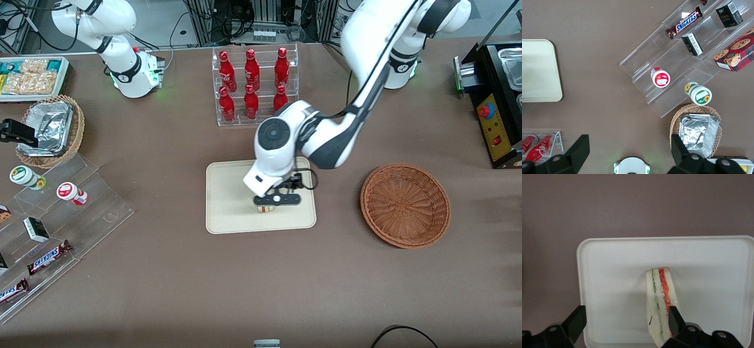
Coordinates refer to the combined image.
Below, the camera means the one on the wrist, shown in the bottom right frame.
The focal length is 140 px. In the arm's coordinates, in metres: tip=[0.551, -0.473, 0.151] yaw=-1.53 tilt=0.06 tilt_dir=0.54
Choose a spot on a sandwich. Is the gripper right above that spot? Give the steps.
Sandwich: at (660, 301)
Where the gripper would land: (634, 279)
Gap right in the image ≈ 0.043 m
Gap up in the image ≈ -0.010 m
Image right, in the arm's axes = (cos(yaw), sin(yaw)) = (cos(-1.53), sin(-1.53)) = (0.041, -0.999)
Image up, in the arm's axes = (-sin(yaw), cos(yaw)) = (0.999, 0.041)
Move = gap right × image right + gap up × image up = 0.043 × (0.041, -0.999) + (-0.010) × (0.999, 0.041) = (-0.008, -0.043) m
Goal = tip + move = (0.551, -0.473) + (-0.008, -0.043) = (0.543, -0.516) m
Length of the move = √((-0.008)² + (-0.043)²) = 0.044 m
Lined up (within 0.02 m)? 0.044 ≥ 0.02, so no
